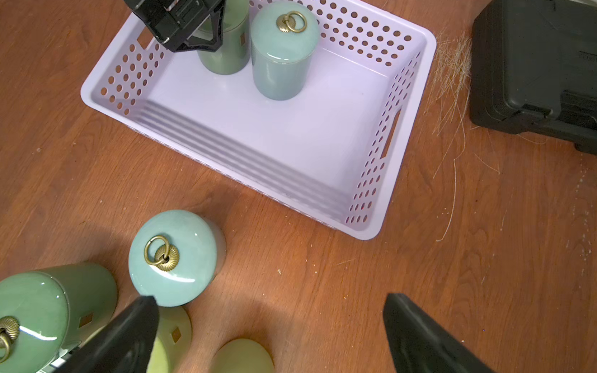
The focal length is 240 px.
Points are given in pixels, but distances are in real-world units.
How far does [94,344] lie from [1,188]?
368 mm

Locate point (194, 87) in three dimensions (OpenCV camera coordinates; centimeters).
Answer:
(-14.9, -13.3, 32.6)

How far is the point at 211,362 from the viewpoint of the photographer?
0.855ft

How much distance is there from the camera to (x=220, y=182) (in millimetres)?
313

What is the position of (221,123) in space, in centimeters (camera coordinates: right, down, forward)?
(-10.8, -8.3, 32.4)

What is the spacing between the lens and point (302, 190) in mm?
326

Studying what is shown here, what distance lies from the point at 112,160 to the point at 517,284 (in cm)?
55.1

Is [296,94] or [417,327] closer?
[417,327]

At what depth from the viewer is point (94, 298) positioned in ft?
0.75

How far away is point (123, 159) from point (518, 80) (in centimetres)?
52.2

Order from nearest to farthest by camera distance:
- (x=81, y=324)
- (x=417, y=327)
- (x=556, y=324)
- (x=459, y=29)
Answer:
(x=417, y=327) → (x=81, y=324) → (x=556, y=324) → (x=459, y=29)

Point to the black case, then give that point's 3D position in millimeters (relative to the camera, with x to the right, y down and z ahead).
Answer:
(550,69), at (329, -145, 348)

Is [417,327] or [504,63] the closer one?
[417,327]

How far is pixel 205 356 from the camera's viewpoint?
0.28 metres

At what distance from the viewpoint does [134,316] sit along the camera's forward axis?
0.08 metres

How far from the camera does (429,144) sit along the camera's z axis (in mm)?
372

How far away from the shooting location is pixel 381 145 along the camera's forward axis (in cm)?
31.0

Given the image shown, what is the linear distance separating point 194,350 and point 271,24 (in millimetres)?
357
